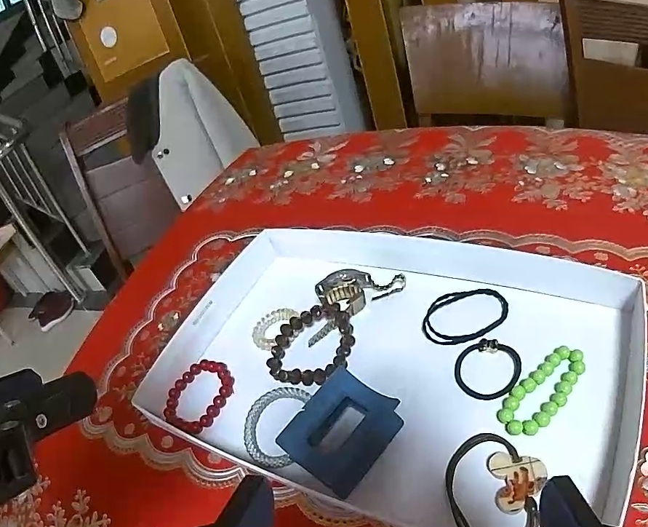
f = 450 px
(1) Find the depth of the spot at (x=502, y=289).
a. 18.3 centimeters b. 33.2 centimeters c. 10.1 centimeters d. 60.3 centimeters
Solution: b
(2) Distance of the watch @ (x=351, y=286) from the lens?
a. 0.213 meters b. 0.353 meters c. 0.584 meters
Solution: b
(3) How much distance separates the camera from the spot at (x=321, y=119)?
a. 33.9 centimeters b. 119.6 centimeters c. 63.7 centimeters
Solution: b
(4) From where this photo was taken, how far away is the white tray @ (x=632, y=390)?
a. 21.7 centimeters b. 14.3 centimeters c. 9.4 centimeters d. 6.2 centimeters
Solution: a
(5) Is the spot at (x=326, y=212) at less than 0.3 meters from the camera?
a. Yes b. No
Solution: b
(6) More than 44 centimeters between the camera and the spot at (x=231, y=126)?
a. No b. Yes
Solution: b
